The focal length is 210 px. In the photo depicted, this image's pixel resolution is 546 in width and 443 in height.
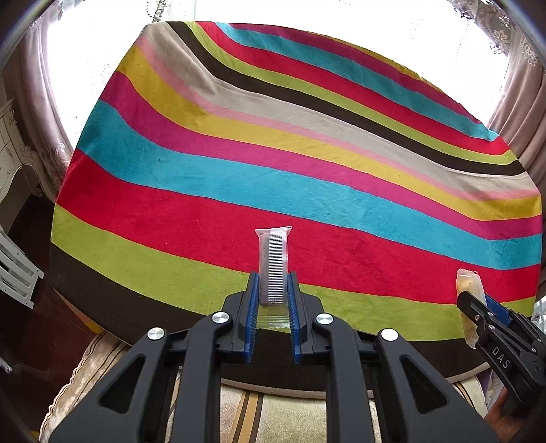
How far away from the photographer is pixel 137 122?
0.202 meters

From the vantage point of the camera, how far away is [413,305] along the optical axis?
0.168 meters

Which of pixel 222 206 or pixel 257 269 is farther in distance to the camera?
pixel 222 206

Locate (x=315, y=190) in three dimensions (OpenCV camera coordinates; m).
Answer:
(0.048, -0.041, 0.235)

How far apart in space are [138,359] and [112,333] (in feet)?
0.400

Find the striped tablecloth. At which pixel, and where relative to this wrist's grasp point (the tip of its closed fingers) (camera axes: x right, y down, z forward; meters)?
[273, 170], offset (-0.001, -0.100, 0.112)

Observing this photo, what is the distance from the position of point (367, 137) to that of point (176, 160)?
0.309m

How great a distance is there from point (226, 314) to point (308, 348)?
0.035 meters

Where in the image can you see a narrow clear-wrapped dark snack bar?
(273, 264)

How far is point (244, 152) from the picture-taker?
253mm

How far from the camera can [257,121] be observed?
287mm

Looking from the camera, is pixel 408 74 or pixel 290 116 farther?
pixel 408 74

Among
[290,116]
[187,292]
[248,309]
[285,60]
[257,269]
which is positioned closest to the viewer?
[248,309]

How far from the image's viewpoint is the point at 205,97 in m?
0.275

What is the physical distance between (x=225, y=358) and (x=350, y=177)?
25.4 centimetres

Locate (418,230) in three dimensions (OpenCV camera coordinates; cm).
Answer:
(18.8, 0.6, 22.7)

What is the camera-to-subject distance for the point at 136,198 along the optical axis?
19.1cm

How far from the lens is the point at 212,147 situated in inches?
9.84

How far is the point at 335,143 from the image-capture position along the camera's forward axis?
29.8 centimetres
